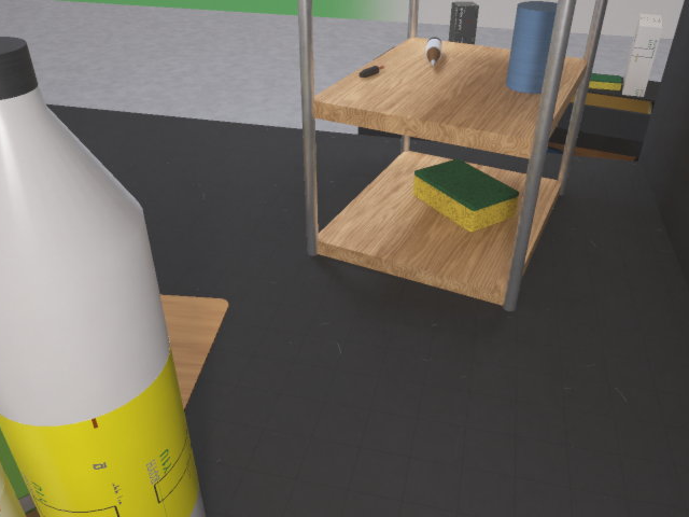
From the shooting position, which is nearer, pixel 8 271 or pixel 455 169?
pixel 8 271

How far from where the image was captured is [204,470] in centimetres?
44.6

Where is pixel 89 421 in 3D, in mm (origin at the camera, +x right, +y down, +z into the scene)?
(-117, 75, 283)

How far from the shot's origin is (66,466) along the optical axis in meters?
0.295

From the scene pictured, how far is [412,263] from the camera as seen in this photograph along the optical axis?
0.640 metres

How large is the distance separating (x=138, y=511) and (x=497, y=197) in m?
0.503

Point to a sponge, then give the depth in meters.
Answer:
(465,194), 0.697 meters

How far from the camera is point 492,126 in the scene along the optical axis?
1.758 feet

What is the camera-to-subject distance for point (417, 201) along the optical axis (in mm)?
753

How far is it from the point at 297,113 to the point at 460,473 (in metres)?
2.598

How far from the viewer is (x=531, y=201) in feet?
1.749

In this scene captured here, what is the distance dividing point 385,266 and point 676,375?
0.289 m

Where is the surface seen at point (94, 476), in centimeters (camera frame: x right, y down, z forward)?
(-12.2, 10.6, 30.1)

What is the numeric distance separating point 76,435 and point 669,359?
488 mm

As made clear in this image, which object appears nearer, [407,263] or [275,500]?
[275,500]

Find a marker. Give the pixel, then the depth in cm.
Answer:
[434, 50], 68.5 cm

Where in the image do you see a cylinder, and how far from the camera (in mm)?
(531, 45), 587 mm

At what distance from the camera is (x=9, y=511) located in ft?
0.991

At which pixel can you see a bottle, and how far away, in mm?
(56, 298), 245 mm

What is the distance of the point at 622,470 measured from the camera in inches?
17.53

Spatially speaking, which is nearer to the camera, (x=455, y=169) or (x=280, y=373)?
(x=280, y=373)
